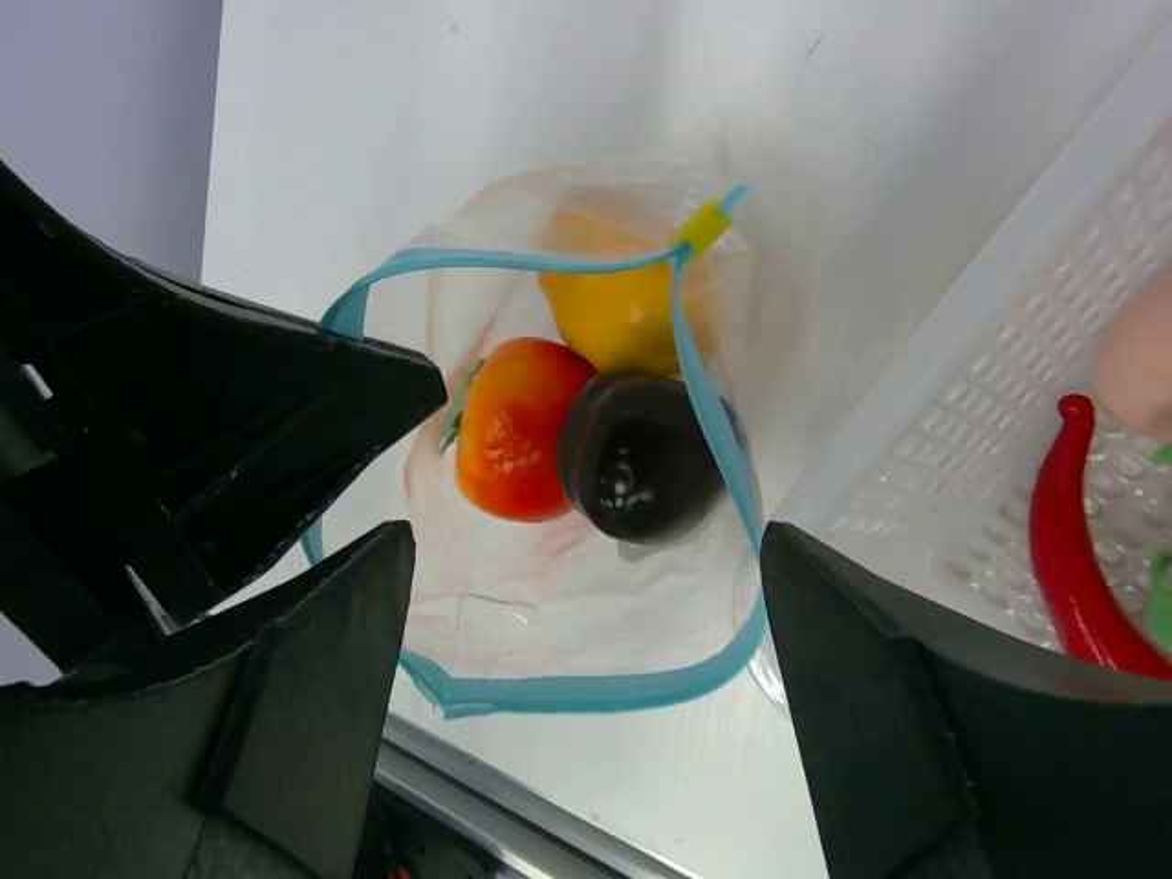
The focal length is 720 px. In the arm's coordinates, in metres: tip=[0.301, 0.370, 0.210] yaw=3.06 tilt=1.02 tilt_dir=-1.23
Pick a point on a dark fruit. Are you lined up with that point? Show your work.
Dark fruit: at (632, 460)
Spot straight below the gripper: (840, 497)
Offset right in the picture ≈ -0.029 m
Offset up in the picture ≈ 0.017 m
Picture right, in the arm's axes = (cos(yaw), sin(yaw)) = (cos(3.06), sin(3.06)) = (-0.997, 0.082)
Picture up, in the arm's axes = (-sin(yaw), cos(yaw)) = (-0.082, -0.997)
Move = offset right × picture right + offset up × picture up = -0.029 × (-0.997, 0.082) + 0.017 × (-0.082, -0.997) = (0.028, -0.019) m
Target = tip + move = (0.301, 0.370) + (0.028, -0.019) = (0.329, 0.351) m
Length of the move = √(0.028² + (-0.019)²) = 0.034 m
Lined up (within 0.02 m)? 0.034 ≥ 0.02, so no
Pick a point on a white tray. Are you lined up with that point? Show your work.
White tray: at (953, 460)
Spot straight below the gripper: (840, 497)
Offset right in the picture ≈ 0.051 m
Offset up in the picture ≈ 0.016 m
Picture right, in the arm's axes = (cos(yaw), sin(yaw)) = (cos(3.06), sin(3.06)) = (-0.997, 0.082)
Picture up, in the arm's axes = (-sin(yaw), cos(yaw)) = (-0.082, -0.997)
Move = offset right × picture right + offset up × picture up = 0.051 × (-0.997, 0.082) + 0.016 × (-0.082, -0.997) = (-0.052, -0.012) m
Target = tip + move = (0.301, 0.370) + (-0.052, -0.012) = (0.249, 0.358) m
Length of the move = √((-0.052)² + (-0.012)²) = 0.053 m
Lined up (within 0.02 m)? 0.053 ≥ 0.02, so no
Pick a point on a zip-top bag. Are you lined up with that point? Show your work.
Zip-top bag: at (552, 625)
Spot straight below the gripper: (840, 497)
Offset right in the picture ≈ -0.156 m
Offset up in the picture ≈ -0.072 m
Picture right, in the arm's axes = (cos(yaw), sin(yaw)) = (cos(3.06), sin(3.06)) = (-0.997, 0.082)
Picture up, in the arm's axes = (-sin(yaw), cos(yaw)) = (-0.082, -0.997)
Move = offset right × picture right + offset up × picture up = -0.156 × (-0.997, 0.082) + (-0.072) × (-0.082, -0.997) = (0.161, 0.059) m
Target = tip + move = (0.301, 0.370) + (0.161, 0.059) = (0.462, 0.429) m
Length of the move = √(0.161² + 0.059²) = 0.171 m
Lined up (within 0.02 m)? 0.171 ≥ 0.02, so no
